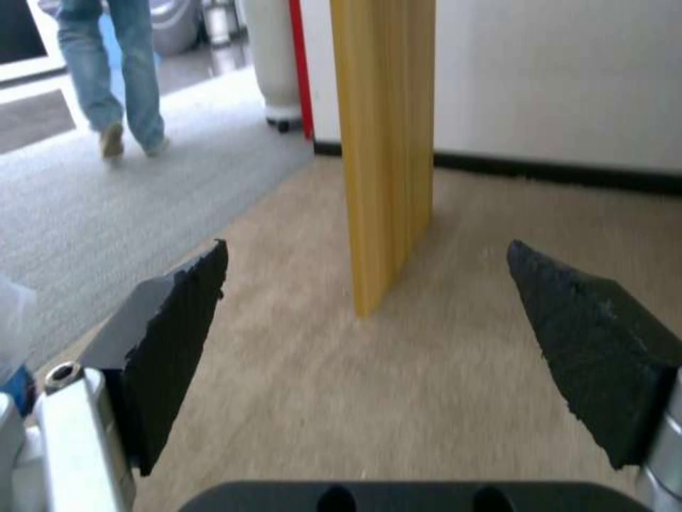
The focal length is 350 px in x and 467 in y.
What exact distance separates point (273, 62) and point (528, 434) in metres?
1.573

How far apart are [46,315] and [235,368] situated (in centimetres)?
58.9

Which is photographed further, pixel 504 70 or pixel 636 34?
pixel 504 70

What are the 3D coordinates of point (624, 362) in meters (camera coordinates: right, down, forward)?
(0.062, 0.017, 0.075)

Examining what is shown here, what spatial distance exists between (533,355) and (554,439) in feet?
0.424

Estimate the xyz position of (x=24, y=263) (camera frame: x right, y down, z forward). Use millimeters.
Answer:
(-1013, 17, 1092)

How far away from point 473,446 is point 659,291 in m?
0.481

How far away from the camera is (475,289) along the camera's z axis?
2.416 feet

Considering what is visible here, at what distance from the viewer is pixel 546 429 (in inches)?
19.72

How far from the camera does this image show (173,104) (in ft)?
9.000

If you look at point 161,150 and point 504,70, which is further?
point 161,150

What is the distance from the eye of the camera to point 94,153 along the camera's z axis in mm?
1943

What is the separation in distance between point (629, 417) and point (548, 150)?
1.125 m

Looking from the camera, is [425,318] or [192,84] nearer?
[425,318]

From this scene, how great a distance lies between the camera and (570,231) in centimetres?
84.4

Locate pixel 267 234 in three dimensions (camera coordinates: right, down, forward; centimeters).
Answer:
(-22.3, -4.9, 102.9)

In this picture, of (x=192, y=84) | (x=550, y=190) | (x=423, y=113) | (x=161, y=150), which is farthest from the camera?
(x=192, y=84)

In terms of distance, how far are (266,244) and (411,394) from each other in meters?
0.559

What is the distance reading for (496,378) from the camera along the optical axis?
22.61 inches

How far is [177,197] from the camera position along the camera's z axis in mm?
1342

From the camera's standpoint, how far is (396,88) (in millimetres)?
675

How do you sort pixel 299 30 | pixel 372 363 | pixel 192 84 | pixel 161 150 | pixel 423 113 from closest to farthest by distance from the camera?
pixel 372 363
pixel 423 113
pixel 299 30
pixel 161 150
pixel 192 84

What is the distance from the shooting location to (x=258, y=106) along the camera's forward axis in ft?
7.618
